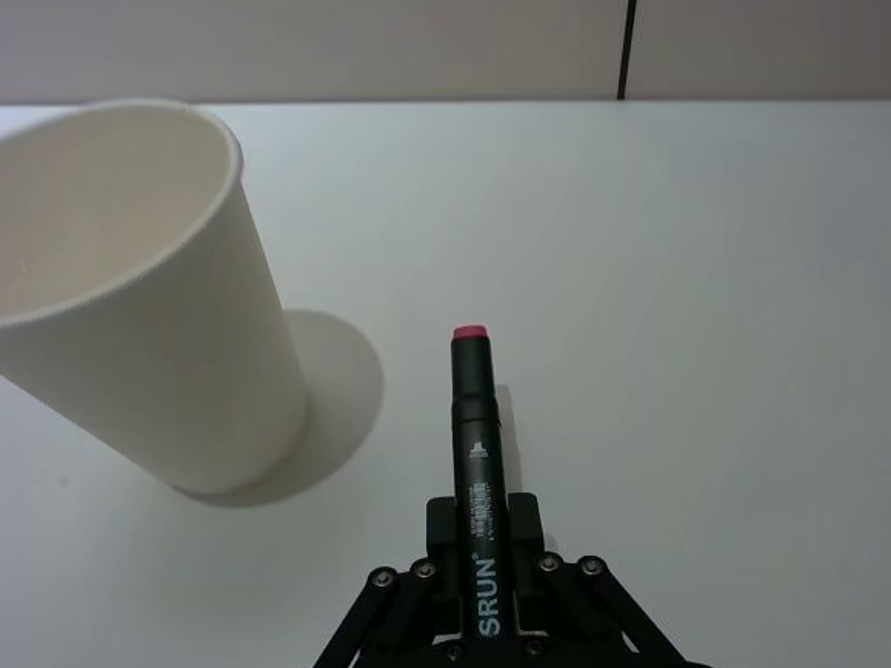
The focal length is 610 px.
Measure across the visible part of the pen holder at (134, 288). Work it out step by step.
Physical span ≈ 13.2 cm
Edge pixels: (71, 113), (172, 484)
Span in pixels = √((172 − 71)² + (484 − 113)²) = 385 px
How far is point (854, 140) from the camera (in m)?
0.307
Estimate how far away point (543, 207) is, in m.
0.300
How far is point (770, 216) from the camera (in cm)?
28.7
